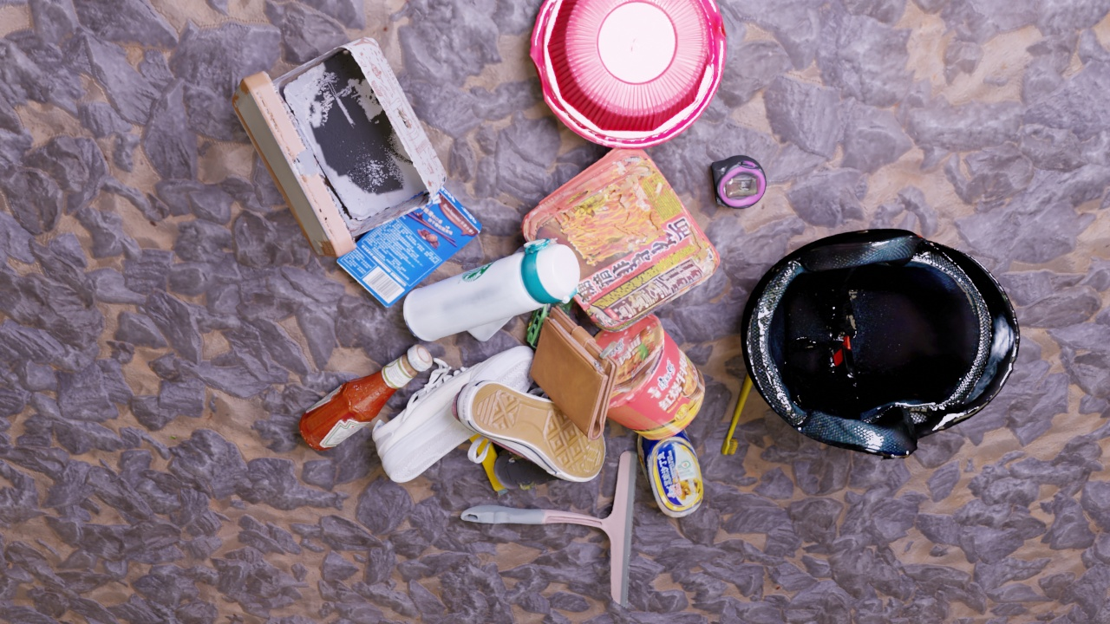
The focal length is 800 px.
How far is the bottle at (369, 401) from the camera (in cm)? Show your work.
Edge pixels: (303, 438), (429, 351)
Physical size across the view ~ 19.8 cm
Apparent size = sqrt((429 - 303)**2 + (438 - 351)**2) = 153 px
Depth = focal length * physical size / apparent size = 800 * 19.8 / 153 = 103.5 cm
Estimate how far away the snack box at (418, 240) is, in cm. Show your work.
Edge pixels: (360, 284), (460, 202)
Physical size across the view ~ 15.0 cm
Apparent size = sqrt((460 - 360)**2 + (284 - 202)**2) = 129 px
Depth = focal length * physical size / apparent size = 800 * 15.0 / 129 = 93.0 cm
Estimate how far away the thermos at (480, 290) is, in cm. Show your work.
Edge pixels: (409, 330), (577, 261)
Physical size across the view ~ 20.4 cm
Apparent size = sqrt((577 - 409)**2 + (330 - 261)**2) = 182 px
Depth = focal length * physical size / apparent size = 800 * 20.4 / 182 = 89.7 cm
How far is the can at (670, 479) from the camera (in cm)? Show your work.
Edge pixels: (644, 437), (676, 518)
Physical size across the view ~ 11.8 cm
Apparent size = sqrt((676 - 644)**2 + (518 - 437)**2) = 87 px
Depth = focal length * physical size / apparent size = 800 * 11.8 / 87 = 108.5 cm
